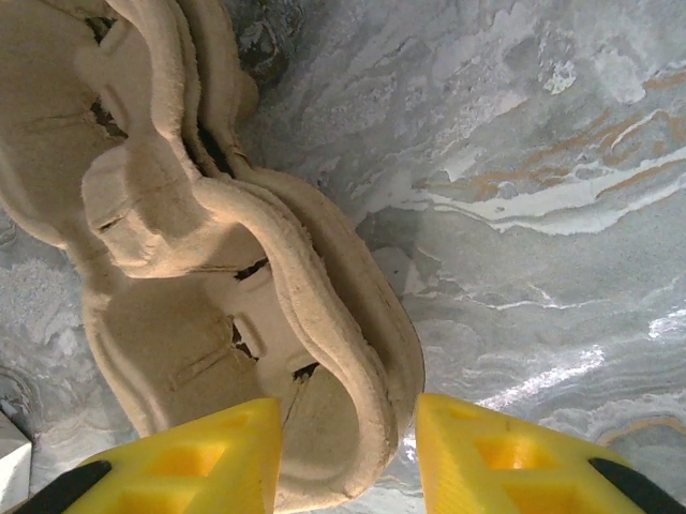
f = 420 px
Input: 6 centimeters: is point column 539, row 69 farther than that from the camera? Reply YES or NO.
Output: YES.
Input: Next: point column 103, row 442 or point column 328, row 175, which is closer to the camera?
Output: Point column 328, row 175.
Input: what is distance of point column 42, row 134 to the camera
Round it.
Output: Roughly 15 centimeters.
